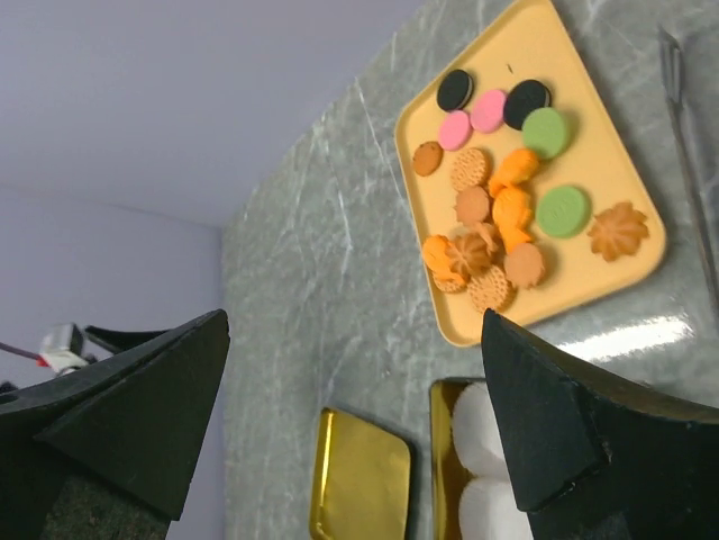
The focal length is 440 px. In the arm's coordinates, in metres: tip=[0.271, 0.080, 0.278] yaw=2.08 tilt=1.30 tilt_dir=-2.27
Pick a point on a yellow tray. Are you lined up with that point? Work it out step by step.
Yellow tray: pixel (525, 44)
Going straight down, the gripper lands at: (666, 352)
Error right in the picture ≈ -0.075 m
Error up in the picture ≈ 0.303 m
Picture right, in the arm's axes = (cos(yaw), sin(yaw)) = (cos(2.08), sin(2.08)) = (-0.487, 0.873)
Picture up, in the arm's axes = (-sin(yaw), cos(yaw)) = (-0.873, -0.487)
Move = error right · picture right + error up · picture up = -0.075 · (-0.487, 0.873) + 0.303 · (-0.873, -0.487) = (-0.228, -0.213) m
Goal = tip + move = (0.271, 0.080) + (-0.228, -0.213) = (0.043, -0.133) m
Length of the move = √((-0.228)² + (-0.213)²) = 0.312 m
Lined up (within 0.02 m)? 0.312 ≥ 0.02, so no
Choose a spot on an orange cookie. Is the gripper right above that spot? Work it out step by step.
Orange cookie: pixel (428, 156)
Going straight down, the gripper lands at: (666, 352)
Error right in the picture ≈ -0.206 m
Error up in the picture ≈ 0.233 m
Picture right, in the arm's axes = (cos(yaw), sin(yaw)) = (cos(2.08), sin(2.08)) = (-0.487, 0.873)
Picture up, in the arm's axes = (-sin(yaw), cos(yaw)) = (-0.873, -0.487)
Move = error right · picture right + error up · picture up = -0.206 · (-0.487, 0.873) + 0.233 · (-0.873, -0.487) = (-0.103, -0.293) m
Goal = tip + move = (0.271, 0.080) + (-0.103, -0.293) = (0.168, -0.213) m
Length of the move = √((-0.103)² + (-0.293)²) = 0.311 m
Lined up (within 0.02 m)? 0.311 ≥ 0.02, so no
